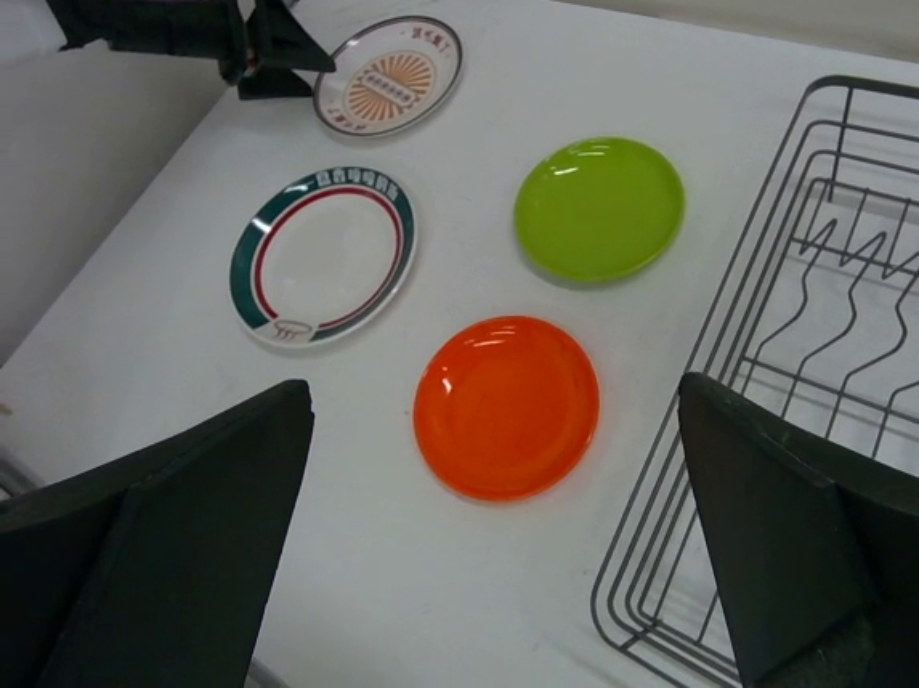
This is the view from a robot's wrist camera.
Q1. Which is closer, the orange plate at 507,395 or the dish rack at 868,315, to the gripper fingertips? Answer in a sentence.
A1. Out of the orange plate at 507,395 and the dish rack, the TCP is closer to the orange plate.

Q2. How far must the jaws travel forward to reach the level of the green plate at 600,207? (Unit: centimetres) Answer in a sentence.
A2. Projected onto the approach axis, the distance from the fingertips to the green plate at 600,207 comes to 35.4 cm.

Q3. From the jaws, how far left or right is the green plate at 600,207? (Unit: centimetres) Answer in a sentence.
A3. To be in line with the green plate at 600,207, the fingertips should slide 8.3 cm to the right.

